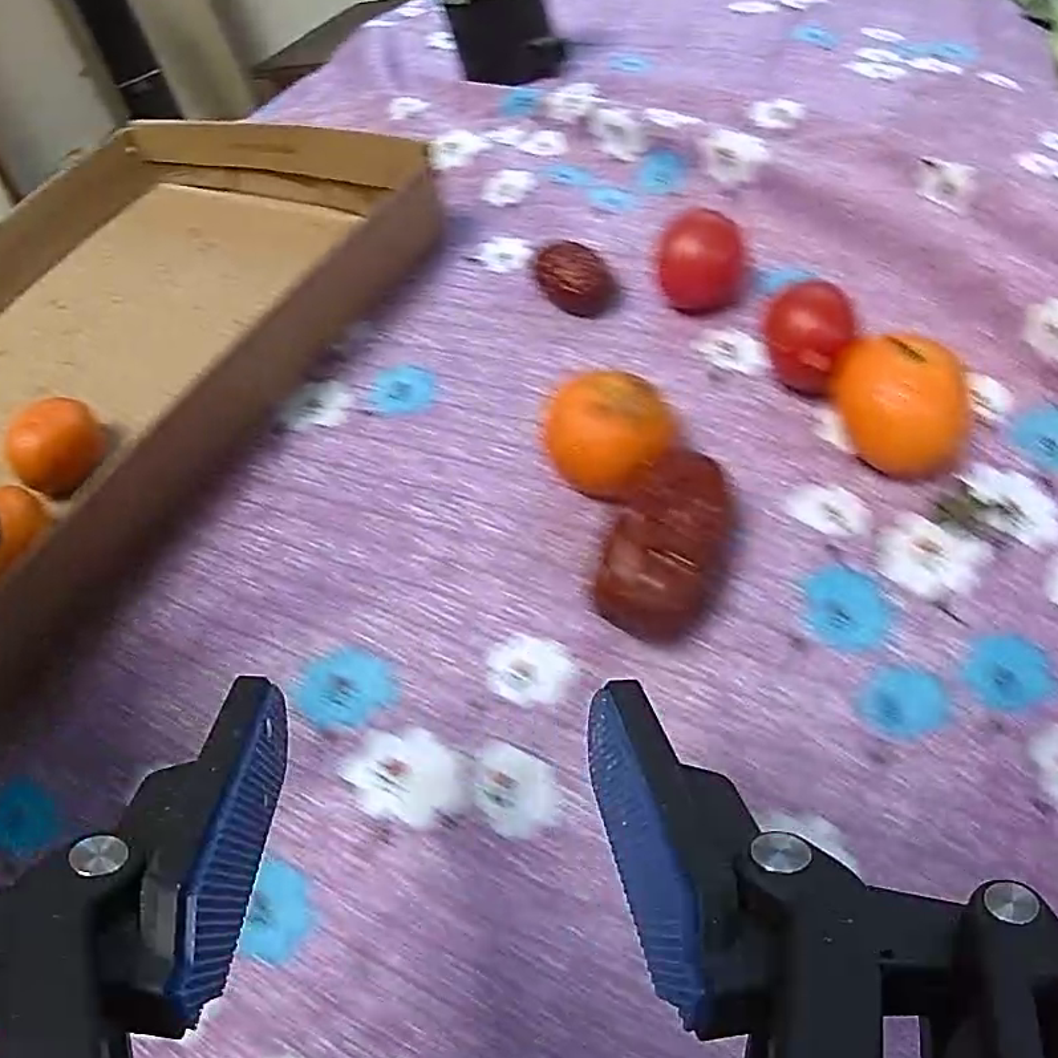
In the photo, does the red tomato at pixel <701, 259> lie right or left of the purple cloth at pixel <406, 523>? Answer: Right
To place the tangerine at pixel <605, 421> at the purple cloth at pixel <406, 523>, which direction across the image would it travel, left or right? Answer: Left
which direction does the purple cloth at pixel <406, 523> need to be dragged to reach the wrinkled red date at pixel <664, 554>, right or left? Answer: Right
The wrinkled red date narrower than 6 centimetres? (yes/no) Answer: Yes
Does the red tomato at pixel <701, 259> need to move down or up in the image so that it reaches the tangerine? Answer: Down
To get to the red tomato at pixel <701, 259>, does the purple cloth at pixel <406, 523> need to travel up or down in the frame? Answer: Up
